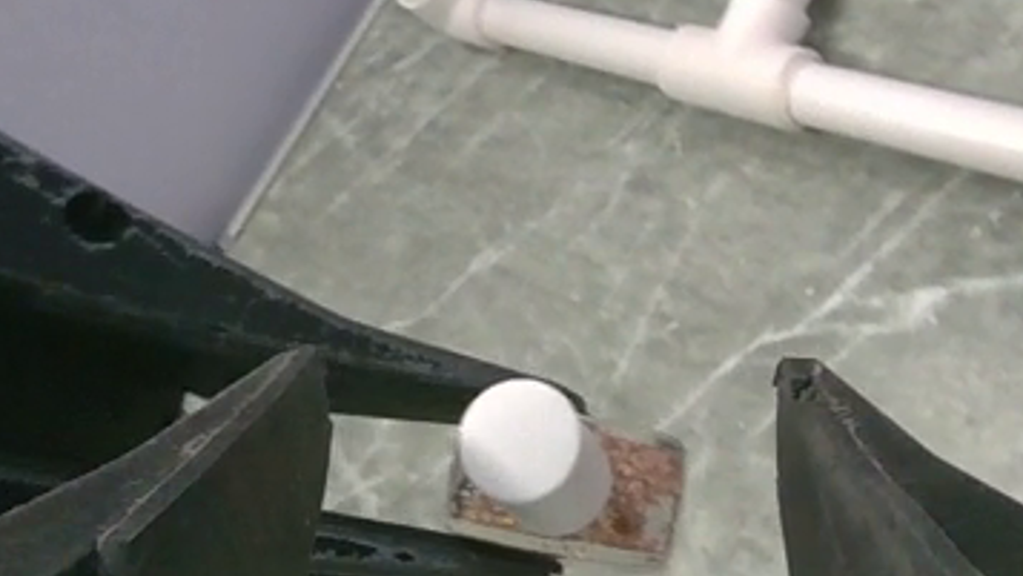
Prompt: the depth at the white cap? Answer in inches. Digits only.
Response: 6

